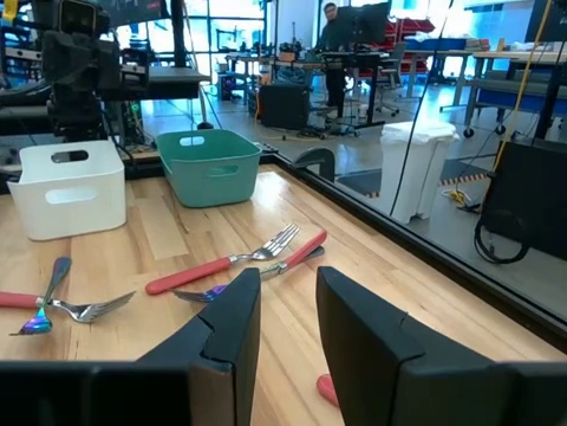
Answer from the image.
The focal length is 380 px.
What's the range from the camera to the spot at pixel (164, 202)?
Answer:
Approx. 0.60 m.
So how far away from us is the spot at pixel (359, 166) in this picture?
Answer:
Approx. 3.65 m.
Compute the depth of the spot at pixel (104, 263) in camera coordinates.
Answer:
Approx. 0.43 m.
